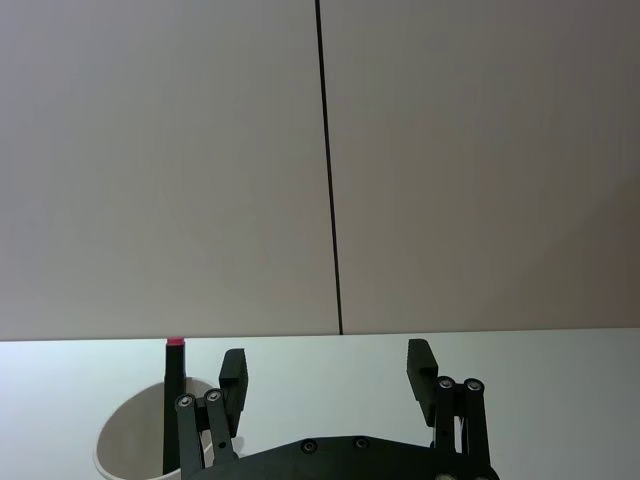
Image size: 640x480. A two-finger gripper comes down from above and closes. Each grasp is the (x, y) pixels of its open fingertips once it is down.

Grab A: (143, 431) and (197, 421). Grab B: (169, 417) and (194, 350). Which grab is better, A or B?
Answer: B

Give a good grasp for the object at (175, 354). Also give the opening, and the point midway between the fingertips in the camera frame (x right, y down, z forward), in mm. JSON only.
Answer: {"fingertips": [[160, 383], [206, 377]], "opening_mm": 34, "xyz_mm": [-97, 102, 283]}

